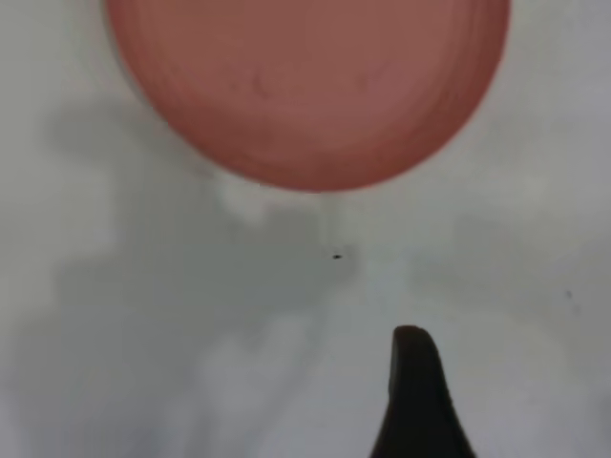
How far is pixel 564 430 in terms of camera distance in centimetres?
37.0

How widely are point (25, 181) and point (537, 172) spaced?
0.278 meters

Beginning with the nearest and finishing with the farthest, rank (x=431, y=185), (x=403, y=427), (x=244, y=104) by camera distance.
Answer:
(x=403, y=427)
(x=244, y=104)
(x=431, y=185)

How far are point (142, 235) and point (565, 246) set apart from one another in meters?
0.245

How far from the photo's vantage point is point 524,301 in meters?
0.353

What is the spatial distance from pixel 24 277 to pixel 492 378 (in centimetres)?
26.7

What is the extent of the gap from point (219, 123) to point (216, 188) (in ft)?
0.112

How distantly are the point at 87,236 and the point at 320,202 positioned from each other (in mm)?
122

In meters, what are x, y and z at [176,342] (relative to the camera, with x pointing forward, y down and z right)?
(0.313, 0.057, -0.072)

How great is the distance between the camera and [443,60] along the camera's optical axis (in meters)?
0.318

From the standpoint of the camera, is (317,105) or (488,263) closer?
(317,105)

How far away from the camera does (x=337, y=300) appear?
0.329 meters

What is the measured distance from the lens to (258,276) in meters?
0.318

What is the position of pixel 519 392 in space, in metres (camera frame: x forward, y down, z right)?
(0.360, 0.096, 0.127)

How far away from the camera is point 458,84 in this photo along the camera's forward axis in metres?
0.317

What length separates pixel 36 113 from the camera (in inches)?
11.29

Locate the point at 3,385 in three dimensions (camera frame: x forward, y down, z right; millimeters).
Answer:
(297, 76, -155)

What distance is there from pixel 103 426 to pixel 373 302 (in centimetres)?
15.9

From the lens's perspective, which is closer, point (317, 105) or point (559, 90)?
point (317, 105)

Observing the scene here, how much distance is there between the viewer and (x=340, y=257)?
0.327 metres

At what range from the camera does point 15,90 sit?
0.284 metres

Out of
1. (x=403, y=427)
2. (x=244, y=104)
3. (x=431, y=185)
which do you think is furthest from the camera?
(x=431, y=185)

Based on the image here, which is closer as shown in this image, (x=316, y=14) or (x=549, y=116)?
(x=316, y=14)
